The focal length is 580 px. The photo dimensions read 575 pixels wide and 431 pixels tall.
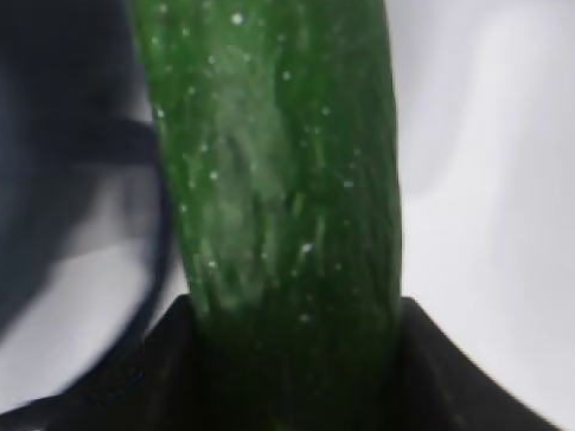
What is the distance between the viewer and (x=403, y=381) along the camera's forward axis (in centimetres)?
9.6

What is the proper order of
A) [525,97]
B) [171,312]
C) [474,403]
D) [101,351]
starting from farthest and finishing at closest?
[101,351], [525,97], [171,312], [474,403]

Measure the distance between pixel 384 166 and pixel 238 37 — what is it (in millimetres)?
29

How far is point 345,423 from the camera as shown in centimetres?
9.6

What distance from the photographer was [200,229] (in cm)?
9.4

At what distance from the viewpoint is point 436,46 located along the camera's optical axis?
220 mm

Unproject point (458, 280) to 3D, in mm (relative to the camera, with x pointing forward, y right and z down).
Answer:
(226, 67, 25)

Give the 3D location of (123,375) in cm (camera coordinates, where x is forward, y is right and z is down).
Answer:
(8.7, -2.4, 2.4)

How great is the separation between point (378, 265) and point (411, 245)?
143 millimetres

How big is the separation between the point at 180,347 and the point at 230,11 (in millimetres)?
53

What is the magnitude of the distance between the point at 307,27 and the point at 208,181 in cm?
2.8

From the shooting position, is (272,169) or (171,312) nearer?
(272,169)

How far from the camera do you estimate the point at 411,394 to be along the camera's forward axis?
0.092 metres

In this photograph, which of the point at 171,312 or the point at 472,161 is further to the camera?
the point at 472,161

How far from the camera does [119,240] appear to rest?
0.274 m

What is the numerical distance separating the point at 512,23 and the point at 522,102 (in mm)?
29

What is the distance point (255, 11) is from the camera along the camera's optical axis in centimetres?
8.4

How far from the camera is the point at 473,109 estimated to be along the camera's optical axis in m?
0.218

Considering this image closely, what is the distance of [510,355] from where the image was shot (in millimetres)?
223

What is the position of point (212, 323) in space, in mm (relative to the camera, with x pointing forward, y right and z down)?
(97, -12, 18)

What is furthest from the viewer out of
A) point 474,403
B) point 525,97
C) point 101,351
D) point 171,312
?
point 101,351

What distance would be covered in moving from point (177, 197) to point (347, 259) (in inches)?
1.17

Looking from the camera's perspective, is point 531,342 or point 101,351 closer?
point 531,342
